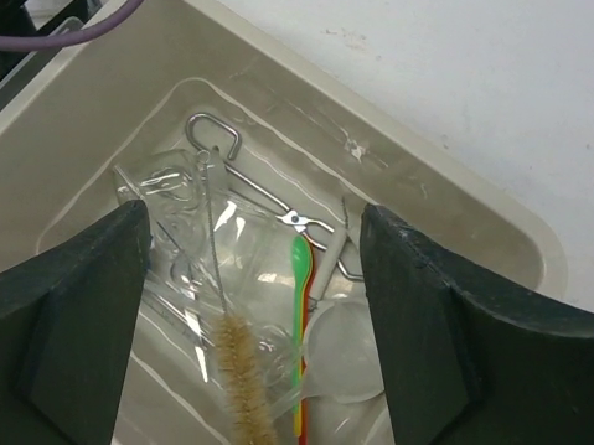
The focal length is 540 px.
- The brush at (233, 334): still ahead of the fingertips after they advance 3.1 cm in the direction they face? Reply YES or NO.
= YES
- In which direction and by how much should the end effector translate sideways to align with the brush at (233, 334)? [centimeters]
= left by 1.6
